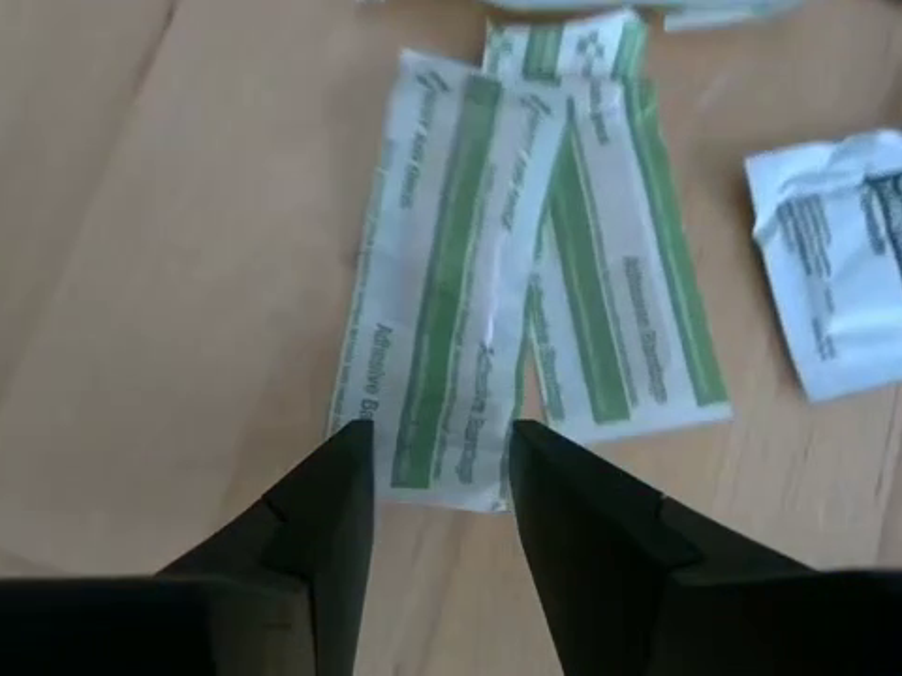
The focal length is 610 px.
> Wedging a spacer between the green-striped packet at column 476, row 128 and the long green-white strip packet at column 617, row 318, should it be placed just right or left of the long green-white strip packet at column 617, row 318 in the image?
Left.
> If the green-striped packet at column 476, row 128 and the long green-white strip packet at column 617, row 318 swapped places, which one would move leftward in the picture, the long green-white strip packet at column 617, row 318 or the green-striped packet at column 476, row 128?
The long green-white strip packet.
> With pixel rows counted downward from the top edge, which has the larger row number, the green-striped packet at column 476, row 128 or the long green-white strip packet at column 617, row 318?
The long green-white strip packet.
